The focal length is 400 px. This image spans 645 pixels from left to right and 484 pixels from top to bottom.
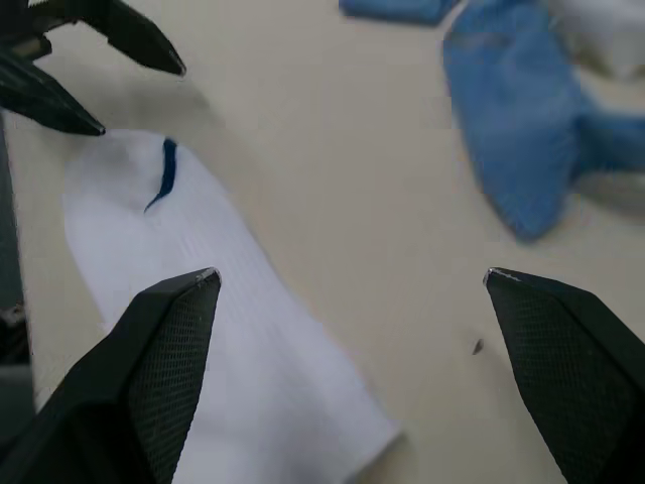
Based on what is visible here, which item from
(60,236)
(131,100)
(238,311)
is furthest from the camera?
(131,100)

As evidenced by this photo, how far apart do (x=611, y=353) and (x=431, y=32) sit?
0.27m

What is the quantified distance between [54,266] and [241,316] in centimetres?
10.3

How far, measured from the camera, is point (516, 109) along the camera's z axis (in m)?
0.20

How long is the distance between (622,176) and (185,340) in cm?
20.9

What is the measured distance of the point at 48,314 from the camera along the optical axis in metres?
0.18

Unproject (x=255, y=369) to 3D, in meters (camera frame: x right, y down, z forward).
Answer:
(-0.026, 0.050, 0.155)

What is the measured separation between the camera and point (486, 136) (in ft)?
0.64

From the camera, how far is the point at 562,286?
80 millimetres

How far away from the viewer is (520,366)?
8.8cm

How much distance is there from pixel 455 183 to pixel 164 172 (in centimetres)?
15.9

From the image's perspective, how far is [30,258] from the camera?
19.8cm

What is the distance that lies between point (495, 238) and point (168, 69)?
0.21 meters

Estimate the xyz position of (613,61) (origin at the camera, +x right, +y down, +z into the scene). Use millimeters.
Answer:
(172, -107, 231)

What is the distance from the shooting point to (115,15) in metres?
0.23

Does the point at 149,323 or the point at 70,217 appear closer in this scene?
the point at 149,323

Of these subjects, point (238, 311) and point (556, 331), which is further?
point (238, 311)

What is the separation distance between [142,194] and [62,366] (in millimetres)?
94

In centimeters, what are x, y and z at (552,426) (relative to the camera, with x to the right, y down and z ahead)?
(4.4, 3.5, 7.5)

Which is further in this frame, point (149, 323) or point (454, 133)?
point (454, 133)

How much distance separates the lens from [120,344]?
0.06 meters

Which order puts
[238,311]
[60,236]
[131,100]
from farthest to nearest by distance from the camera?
1. [131,100]
2. [60,236]
3. [238,311]

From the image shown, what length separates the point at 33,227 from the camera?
0.691ft
